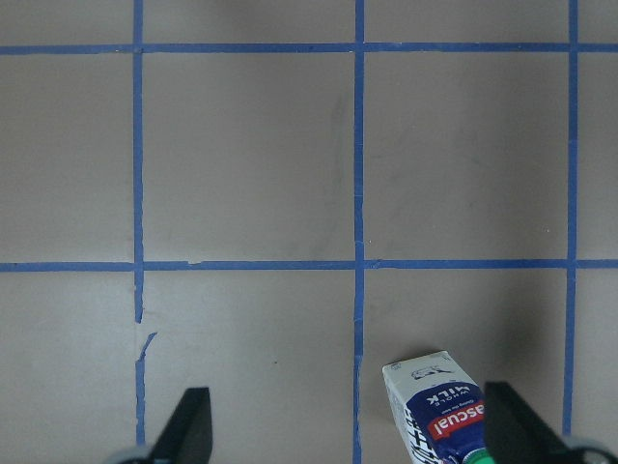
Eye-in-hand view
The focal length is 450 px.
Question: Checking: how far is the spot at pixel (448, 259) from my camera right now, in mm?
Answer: Roughly 501 mm from the viewpoint.

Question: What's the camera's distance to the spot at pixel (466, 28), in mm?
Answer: 490 mm, roughly.

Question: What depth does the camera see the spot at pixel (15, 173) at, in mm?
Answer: I'd estimate 492 mm.

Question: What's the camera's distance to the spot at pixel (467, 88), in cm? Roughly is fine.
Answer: Estimated at 49 cm.

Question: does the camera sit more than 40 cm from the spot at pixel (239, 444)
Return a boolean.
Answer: true

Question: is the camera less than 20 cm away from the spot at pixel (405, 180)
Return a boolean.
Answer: false

